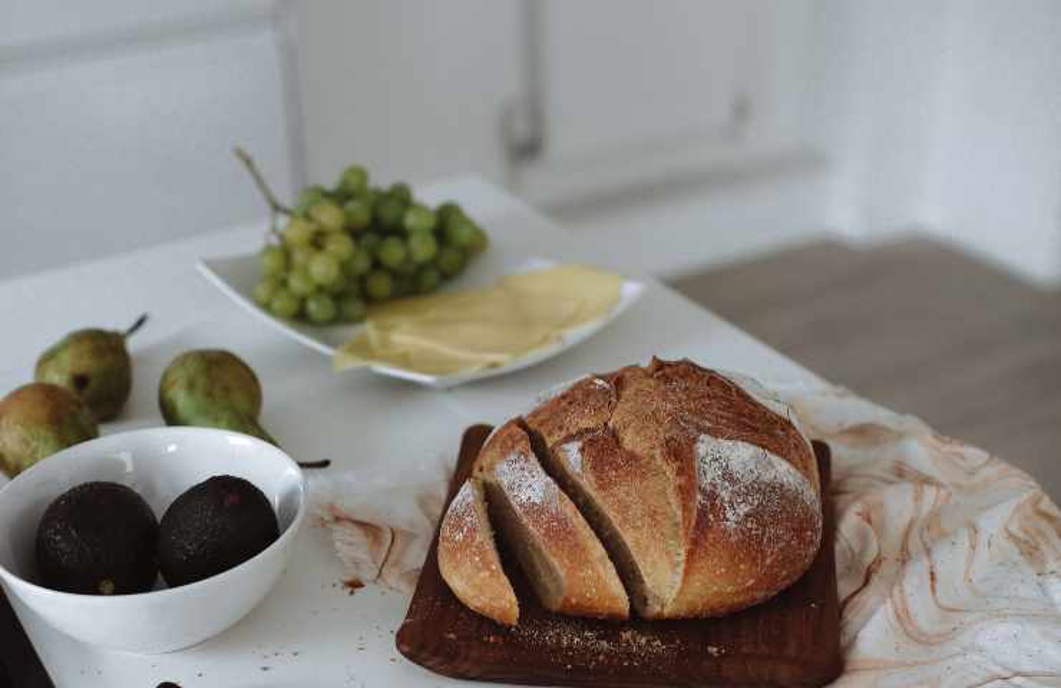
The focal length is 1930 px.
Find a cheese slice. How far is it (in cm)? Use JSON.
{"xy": [483, 323], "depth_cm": 135.0}
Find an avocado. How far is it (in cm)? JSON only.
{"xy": [98, 541], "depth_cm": 103.5}
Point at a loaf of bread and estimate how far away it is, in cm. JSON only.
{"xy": [645, 498], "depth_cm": 106.1}
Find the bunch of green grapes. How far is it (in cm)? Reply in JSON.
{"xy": [360, 251], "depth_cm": 137.6}
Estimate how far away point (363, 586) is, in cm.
112.0
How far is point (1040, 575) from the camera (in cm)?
110.2
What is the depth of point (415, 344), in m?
1.332
